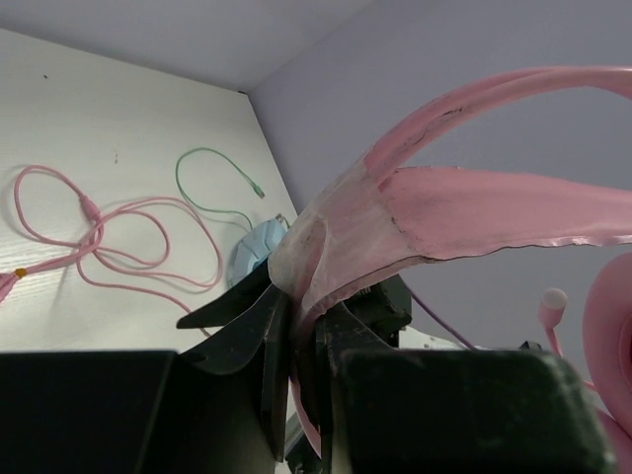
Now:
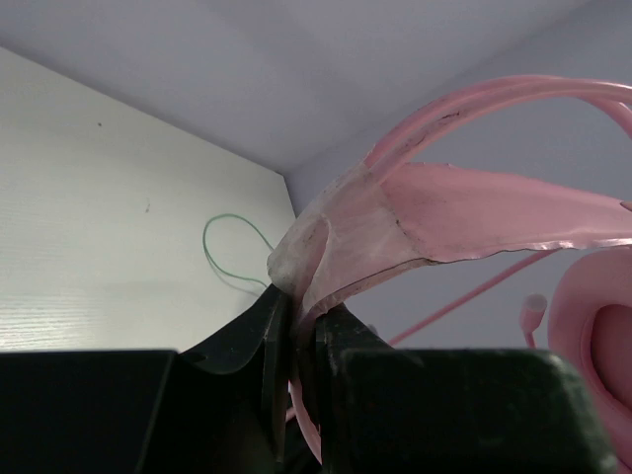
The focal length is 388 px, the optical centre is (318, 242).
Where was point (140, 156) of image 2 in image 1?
[96, 103]
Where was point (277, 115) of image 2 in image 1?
[232, 34]
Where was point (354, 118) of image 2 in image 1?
[313, 27]
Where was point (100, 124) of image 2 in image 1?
[45, 75]
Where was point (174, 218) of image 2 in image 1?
[144, 163]
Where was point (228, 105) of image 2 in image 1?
[177, 31]
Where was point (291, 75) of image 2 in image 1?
out of view
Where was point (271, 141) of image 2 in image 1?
[229, 62]
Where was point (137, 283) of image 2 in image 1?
[122, 234]
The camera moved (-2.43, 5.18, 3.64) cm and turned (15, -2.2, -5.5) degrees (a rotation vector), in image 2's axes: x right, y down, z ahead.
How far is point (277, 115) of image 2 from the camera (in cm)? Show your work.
In image 1: (232, 34)
Lens distortion: small
Without the rotation = (232, 34) rotated by (-15, 2.2, 5.5) degrees = (269, 146)
Parallax in y = 146 - 115 = 31 px
Pixels from centre = 146 - 242 = -96 px
Depth = (focal length * move down - pixels from centre * move ahead) / parallax = (388 * 5.18 - (-96) * 3.64) / 31 = (2009.84 - (-349.44)) / 31 = 2359.28 / 31 = 76.1 cm
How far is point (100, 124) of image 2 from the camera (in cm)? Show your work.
In image 1: (45, 75)
Lens distortion: small
Without the rotation = (45, 75) rotated by (-15, 2.2, 5.5) degrees = (97, 166)
Parallax in y = 166 - 124 = 42 px
Pixels from centre = 166 - 242 = -76 px
Depth = (focal length * move down - pixels from centre * move ahead) / parallax = (388 * 5.18 - (-76) * 3.64) / 42 = (2009.84 - (-276.64)) / 42 = 2286.48 / 42 = 54.4 cm
